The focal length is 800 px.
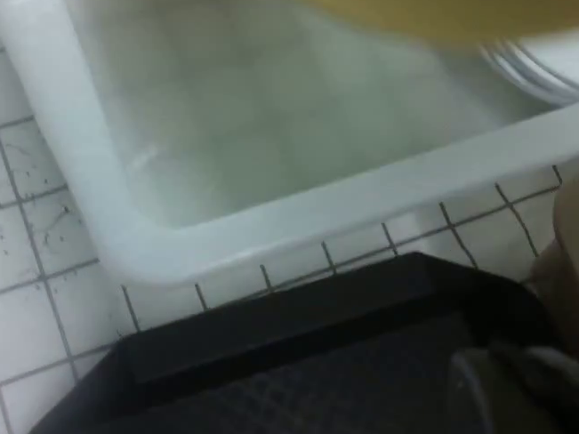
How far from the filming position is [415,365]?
469 mm

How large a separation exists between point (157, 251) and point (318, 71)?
0.792 ft

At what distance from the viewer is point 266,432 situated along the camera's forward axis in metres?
0.44

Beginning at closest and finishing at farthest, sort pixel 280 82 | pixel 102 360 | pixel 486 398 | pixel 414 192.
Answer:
pixel 486 398, pixel 414 192, pixel 102 360, pixel 280 82

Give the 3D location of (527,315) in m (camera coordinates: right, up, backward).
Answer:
(0.137, -0.057, -0.486)

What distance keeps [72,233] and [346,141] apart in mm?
177

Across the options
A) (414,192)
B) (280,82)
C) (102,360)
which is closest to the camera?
(414,192)

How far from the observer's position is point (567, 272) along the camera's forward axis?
0.44 m

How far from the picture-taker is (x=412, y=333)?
475mm

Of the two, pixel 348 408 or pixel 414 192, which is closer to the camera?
pixel 414 192

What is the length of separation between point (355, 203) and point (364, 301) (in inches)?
4.83

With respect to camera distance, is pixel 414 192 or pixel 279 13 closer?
pixel 414 192

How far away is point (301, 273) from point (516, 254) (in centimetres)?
13.4

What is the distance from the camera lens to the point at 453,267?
1.543ft

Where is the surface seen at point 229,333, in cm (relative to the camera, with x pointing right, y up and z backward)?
(-3.2, -6.2, -42.6)

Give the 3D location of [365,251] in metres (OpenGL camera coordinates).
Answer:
(0.045, -0.020, -0.487)

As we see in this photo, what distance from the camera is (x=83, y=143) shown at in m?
0.32

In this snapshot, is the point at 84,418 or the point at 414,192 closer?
the point at 414,192

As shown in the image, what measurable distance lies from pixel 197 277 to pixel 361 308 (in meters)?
0.15

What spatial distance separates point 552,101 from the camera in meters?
0.49

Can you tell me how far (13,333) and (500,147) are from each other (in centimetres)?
26.7

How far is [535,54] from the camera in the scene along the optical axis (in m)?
0.47

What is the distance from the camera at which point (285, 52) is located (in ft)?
1.70
